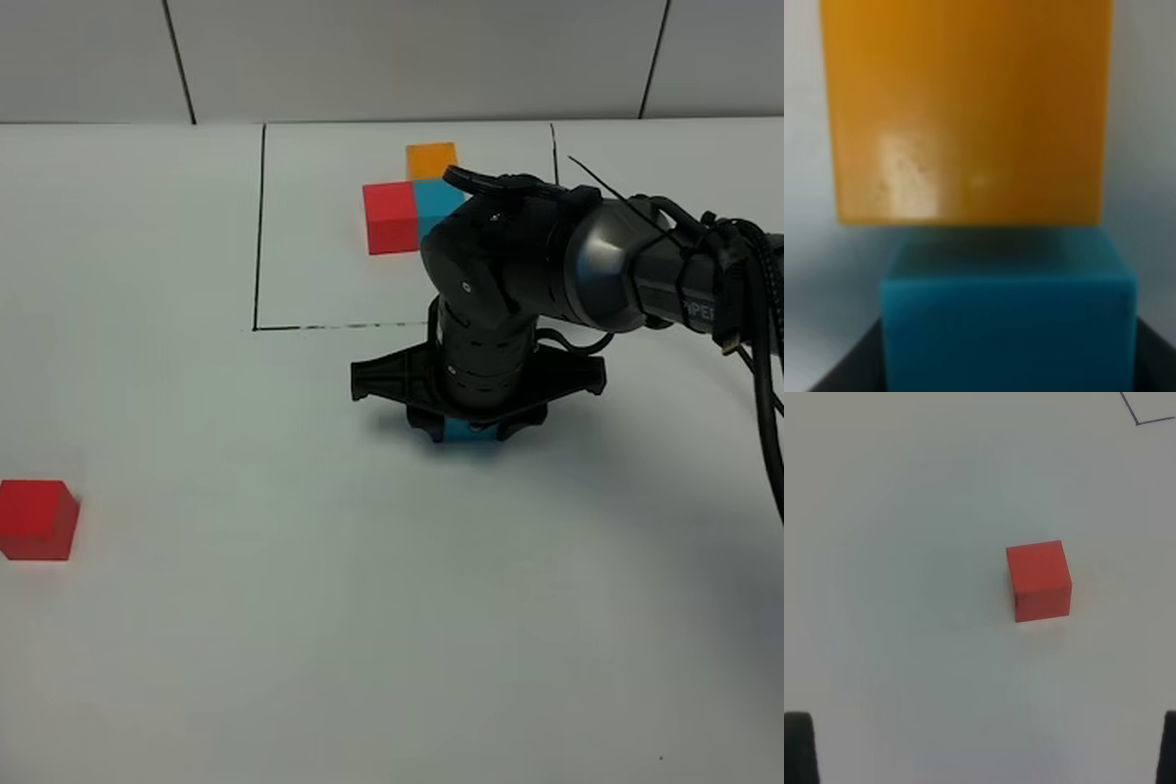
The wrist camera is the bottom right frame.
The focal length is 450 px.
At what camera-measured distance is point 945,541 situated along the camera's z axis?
0.418m

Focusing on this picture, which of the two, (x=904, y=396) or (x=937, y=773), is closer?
(x=937, y=773)

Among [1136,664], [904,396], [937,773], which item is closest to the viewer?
[937,773]

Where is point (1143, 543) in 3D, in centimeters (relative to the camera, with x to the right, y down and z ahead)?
(14.4, -3.9, 40.2)

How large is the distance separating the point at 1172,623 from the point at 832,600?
0.925 feet

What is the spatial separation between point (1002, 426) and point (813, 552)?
0.243 metres

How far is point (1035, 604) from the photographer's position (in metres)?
0.354

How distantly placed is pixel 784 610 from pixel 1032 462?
0.278 meters

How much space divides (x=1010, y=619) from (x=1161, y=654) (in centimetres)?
11.6

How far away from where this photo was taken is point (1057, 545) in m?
0.358

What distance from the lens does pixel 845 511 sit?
447 mm

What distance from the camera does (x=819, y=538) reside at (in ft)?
1.416

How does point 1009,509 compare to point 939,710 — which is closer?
point 939,710

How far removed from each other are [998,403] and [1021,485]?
132mm

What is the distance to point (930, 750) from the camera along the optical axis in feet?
1.065

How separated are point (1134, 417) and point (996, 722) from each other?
1.168 feet

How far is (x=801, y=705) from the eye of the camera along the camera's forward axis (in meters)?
0.348

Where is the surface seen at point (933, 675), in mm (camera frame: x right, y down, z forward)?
(-36, 68, 353)

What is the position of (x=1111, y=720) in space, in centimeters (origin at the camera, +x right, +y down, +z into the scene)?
(9.3, 9.3, 32.7)

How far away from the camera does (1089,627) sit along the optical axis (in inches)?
14.36

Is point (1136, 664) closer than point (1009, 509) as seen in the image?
Yes

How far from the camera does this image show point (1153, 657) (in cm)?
34.8

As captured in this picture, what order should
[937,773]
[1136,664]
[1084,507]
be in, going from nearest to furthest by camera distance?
[937,773] < [1136,664] < [1084,507]
